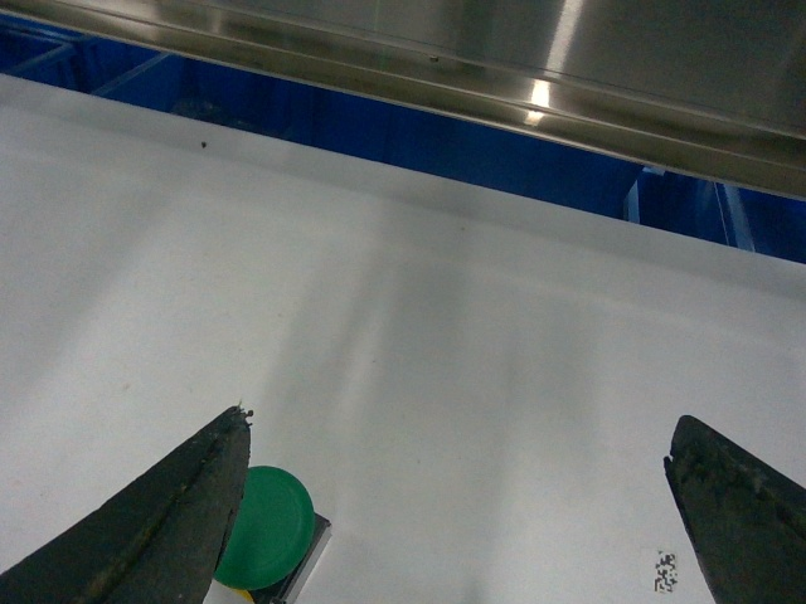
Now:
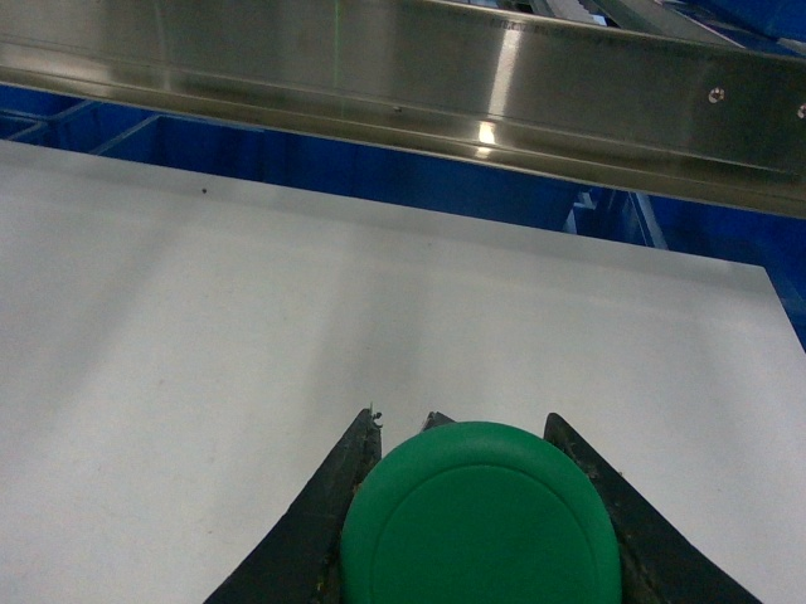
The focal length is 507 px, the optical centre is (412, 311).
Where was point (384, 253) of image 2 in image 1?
[407, 237]
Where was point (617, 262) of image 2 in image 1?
[694, 266]
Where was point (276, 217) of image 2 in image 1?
[284, 183]
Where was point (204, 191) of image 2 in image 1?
[203, 146]
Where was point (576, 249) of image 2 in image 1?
[644, 246]
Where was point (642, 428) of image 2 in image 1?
hidden
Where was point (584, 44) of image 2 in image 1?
out of view
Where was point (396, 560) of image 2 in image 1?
moved
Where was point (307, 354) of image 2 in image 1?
[301, 363]
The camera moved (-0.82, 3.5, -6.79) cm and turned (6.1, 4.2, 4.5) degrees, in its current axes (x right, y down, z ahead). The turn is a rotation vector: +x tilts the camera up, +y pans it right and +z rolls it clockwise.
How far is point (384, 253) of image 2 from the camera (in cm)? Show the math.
Same point in image 1: (407, 237)
Lens distortion: small
Without the rotation = (407, 237) rotated by (-6.1, -4.2, -4.5) degrees = (366, 293)
Shift in y = 293 - 253 = 40 px
Pixels from centre = 293 - 311 = -18 px
Depth = (focal length · move down - pixels from centre · move ahead) / shift = (507 · 3.5 - (-18) · (-6.79)) / 40 = (1774.5 - 122.22) / 40 = 1652.28 / 40 = 41.3 cm
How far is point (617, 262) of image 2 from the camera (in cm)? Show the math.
Same point in image 1: (694, 266)
Lens distortion: small
Without the rotation = (694, 266) rotated by (-6.1, -4.2, -4.5) degrees = (644, 301)
Shift in y = 301 - 262 = 39 px
Pixels from centre = 301 - 311 = -10 px
Depth = (focal length · move down - pixels from centre · move ahead) / shift = (507 · 3.5 - (-10) · (-6.79)) / 39 = (1774.5 - 67.9) / 39 = 1706.6 / 39 = 43.8 cm
